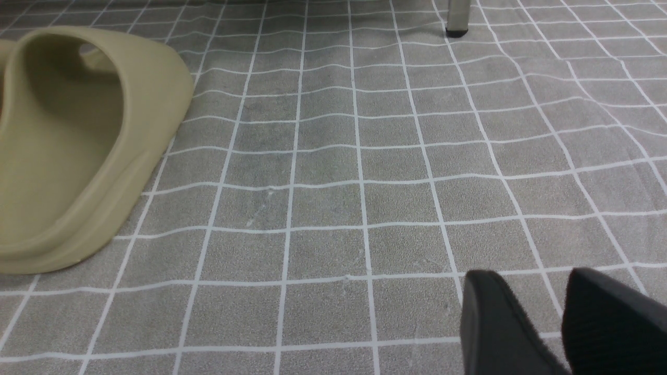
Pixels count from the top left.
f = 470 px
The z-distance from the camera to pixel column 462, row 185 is 34 centimetres.
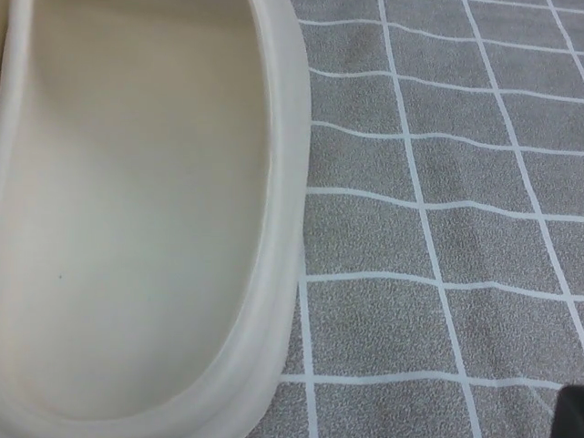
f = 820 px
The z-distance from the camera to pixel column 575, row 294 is 28 centimetres.
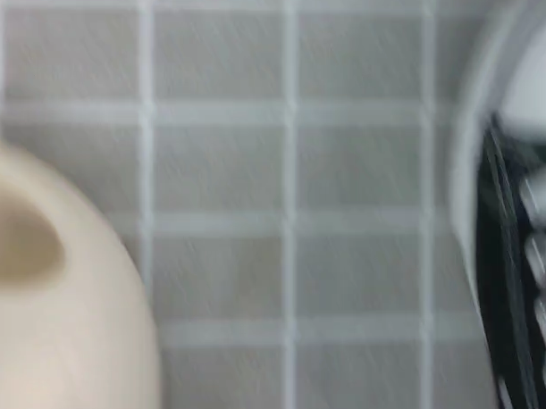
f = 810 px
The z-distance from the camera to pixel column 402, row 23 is 27 centimetres.
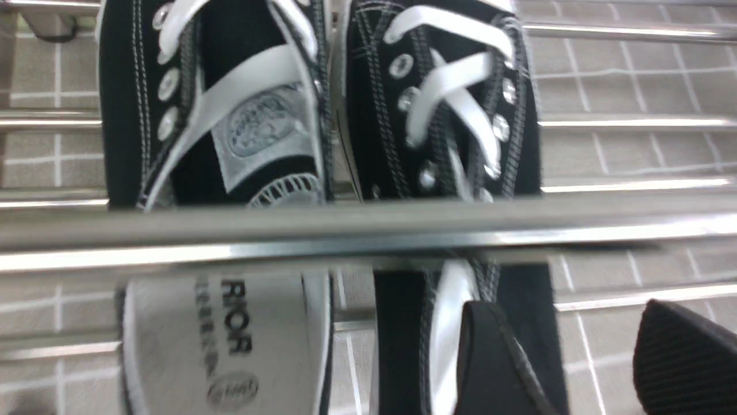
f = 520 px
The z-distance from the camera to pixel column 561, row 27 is 39 centimetres.
